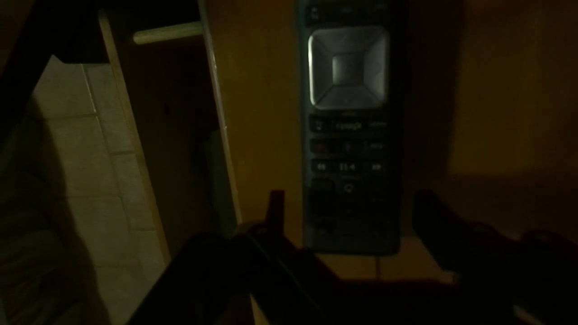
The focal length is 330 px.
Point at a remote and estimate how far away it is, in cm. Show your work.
Pixel: (351, 131)
Endpoints: (302, 129), (396, 127)
Span in pixels = sqrt((396 - 302)**2 + (129 - 127)**2) = 94 px
Physical span ~ 3.8 cm
Depth = focal length * physical span / span in pixels = 330 * 3.8 / 94 = 13.3 cm
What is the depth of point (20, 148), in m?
1.234
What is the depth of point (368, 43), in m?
0.130
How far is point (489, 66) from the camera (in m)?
0.159
